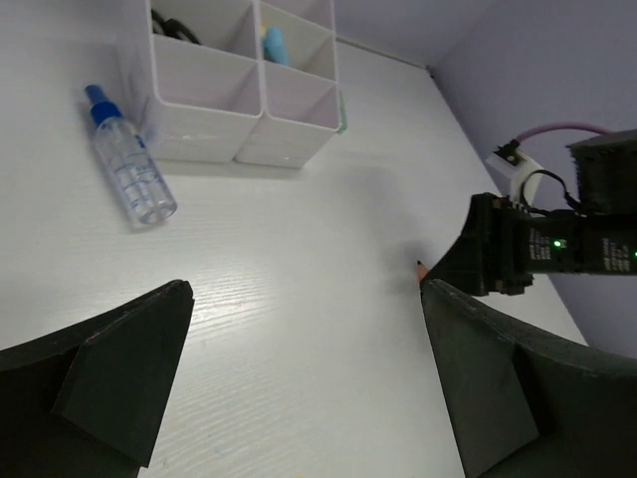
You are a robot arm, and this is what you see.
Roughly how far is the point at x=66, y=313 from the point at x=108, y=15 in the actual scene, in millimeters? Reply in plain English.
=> It comes to 317 mm.
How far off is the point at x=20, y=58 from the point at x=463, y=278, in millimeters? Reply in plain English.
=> Looks like 439 mm.
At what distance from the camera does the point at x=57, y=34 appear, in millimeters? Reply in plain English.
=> Close to 350 mm.
